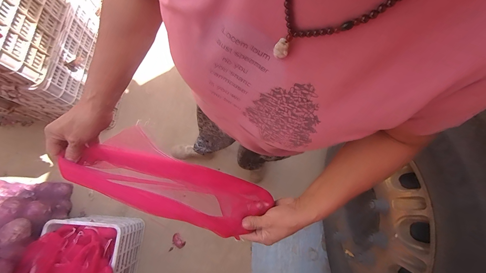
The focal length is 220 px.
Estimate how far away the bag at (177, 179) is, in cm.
41.0
